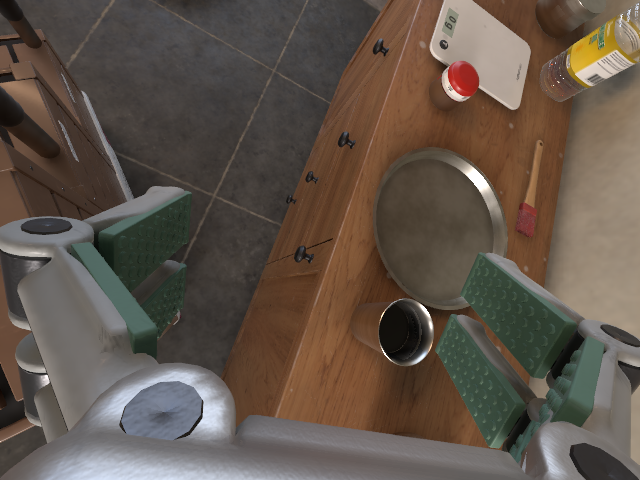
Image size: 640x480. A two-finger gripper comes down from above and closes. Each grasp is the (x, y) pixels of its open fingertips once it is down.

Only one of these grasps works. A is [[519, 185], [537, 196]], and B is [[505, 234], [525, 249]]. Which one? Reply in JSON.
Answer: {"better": "A", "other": "misses"}

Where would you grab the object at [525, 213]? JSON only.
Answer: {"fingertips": [[518, 186], [538, 200]]}

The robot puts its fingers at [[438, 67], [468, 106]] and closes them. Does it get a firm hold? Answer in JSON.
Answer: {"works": true}

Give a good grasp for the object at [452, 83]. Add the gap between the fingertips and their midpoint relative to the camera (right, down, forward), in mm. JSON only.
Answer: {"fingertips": [[438, 67], [467, 107]], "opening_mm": 83, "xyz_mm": [229, -262, 535]}

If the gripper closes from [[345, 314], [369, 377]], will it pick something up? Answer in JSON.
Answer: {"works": false, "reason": "slips"}

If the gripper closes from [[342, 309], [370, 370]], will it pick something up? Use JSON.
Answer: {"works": false, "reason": "slips"}

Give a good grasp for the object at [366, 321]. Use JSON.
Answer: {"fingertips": [[364, 355], [379, 294]]}

